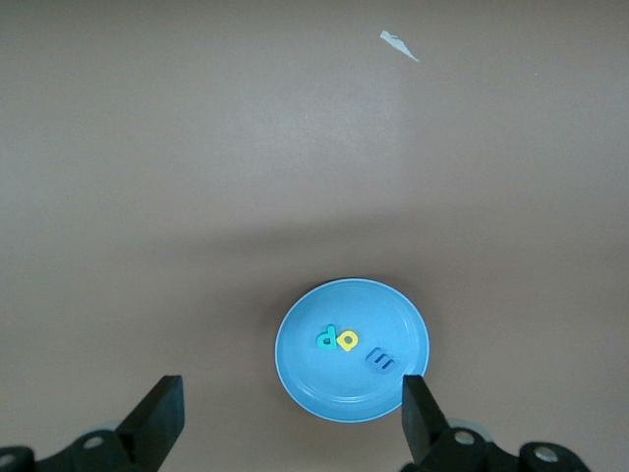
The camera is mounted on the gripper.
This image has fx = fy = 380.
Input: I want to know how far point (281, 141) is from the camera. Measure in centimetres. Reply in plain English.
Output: The camera sees point (281, 141) at a depth of 45.9cm.
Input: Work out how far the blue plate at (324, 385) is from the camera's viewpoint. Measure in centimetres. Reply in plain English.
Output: The image puts the blue plate at (324, 385) at a depth of 51.0cm.
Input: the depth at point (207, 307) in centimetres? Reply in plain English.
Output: In this image, the depth of point (207, 307) is roughly 49.3cm.
